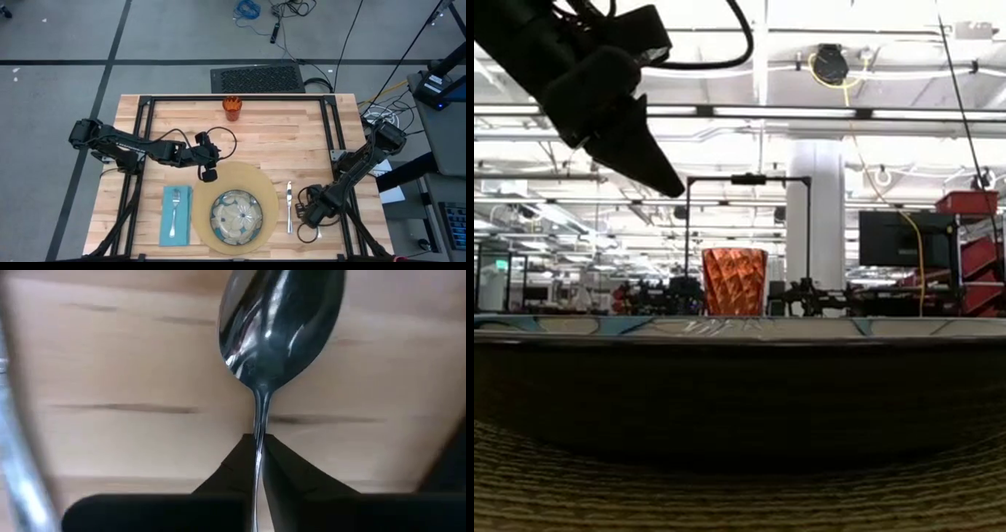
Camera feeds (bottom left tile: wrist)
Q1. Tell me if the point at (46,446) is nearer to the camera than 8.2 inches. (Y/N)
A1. Y

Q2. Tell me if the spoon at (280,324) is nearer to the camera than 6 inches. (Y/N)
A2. Y

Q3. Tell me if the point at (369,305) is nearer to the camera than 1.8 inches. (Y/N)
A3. N

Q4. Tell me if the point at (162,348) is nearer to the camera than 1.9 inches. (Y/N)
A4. N

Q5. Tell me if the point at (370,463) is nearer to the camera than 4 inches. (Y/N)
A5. N

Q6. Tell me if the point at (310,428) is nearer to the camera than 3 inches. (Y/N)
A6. N

